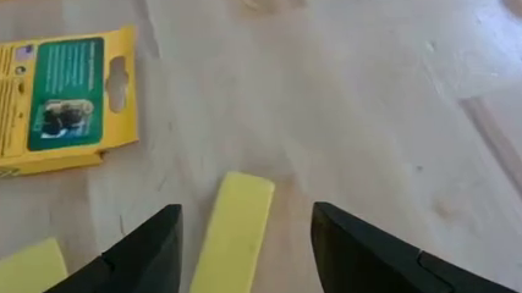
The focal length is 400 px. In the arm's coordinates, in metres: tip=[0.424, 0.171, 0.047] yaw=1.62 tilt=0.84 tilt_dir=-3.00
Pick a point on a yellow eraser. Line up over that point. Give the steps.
Yellow eraser: pixel (220, 292)
Where the gripper would land: (258, 265)
Gap right in the picture ≈ -0.016 m
Gap up in the picture ≈ -0.010 m
Picture right, in the arm's axes = (cos(yaw), sin(yaw)) = (cos(1.62), sin(1.62)) = (-0.049, 0.999)
Picture up, in the arm's axes = (-sin(yaw), cos(yaw)) = (-0.999, -0.049)
Move = gap right × picture right + gap up × picture up = -0.016 × (-0.049, 0.999) + (-0.010) × (-0.999, -0.049) = (0.011, -0.015) m
Goal = tip + move = (0.424, 0.171) + (0.011, -0.015) = (0.435, 0.156) m
Distance to move = √(0.011² + (-0.015)²) = 0.019 m
Lined up to begin with (within 0.02 m)? 0.019 < 0.02, so yes
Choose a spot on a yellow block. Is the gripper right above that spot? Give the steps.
Yellow block: pixel (3, 286)
Where the gripper would land: (258, 265)
Gap right in the picture ≈ -0.096 m
Gap up in the picture ≈ -0.009 m
Picture right, in the arm's axes = (cos(yaw), sin(yaw)) = (cos(1.62), sin(1.62)) = (-0.049, 0.999)
Picture up, in the arm's axes = (-sin(yaw), cos(yaw)) = (-0.999, -0.049)
Move = gap right × picture right + gap up × picture up = -0.096 × (-0.049, 0.999) + (-0.009) × (-0.999, -0.049) = (0.014, -0.095) m
Goal = tip + move = (0.424, 0.171) + (0.014, -0.095) = (0.438, 0.076) m
Distance to move = √(0.014² + (-0.095)²) = 0.096 m
Lined up (within 0.02 m)? 0.096 ≥ 0.02, so no
